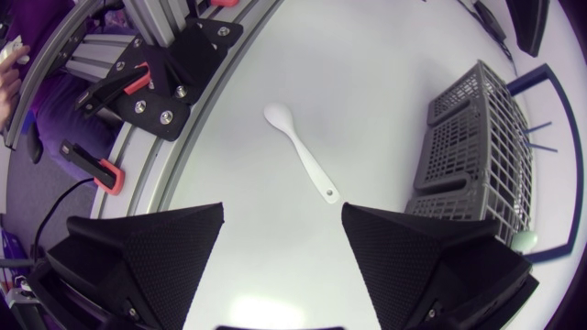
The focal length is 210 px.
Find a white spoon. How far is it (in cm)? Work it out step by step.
Location: (278, 114)
Opposite edges: (270, 103), (338, 198)
Size in pixels = sqrt((338 - 270)**2 + (198 - 103)**2) = 117 px
Actual size ~ 13.1 cm
Distance = focal length * actual size / size in pixels = 210 * 13.1 / 117 = 23.5 cm
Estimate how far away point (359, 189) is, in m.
0.220
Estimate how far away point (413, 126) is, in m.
0.248
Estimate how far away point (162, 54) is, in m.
0.140
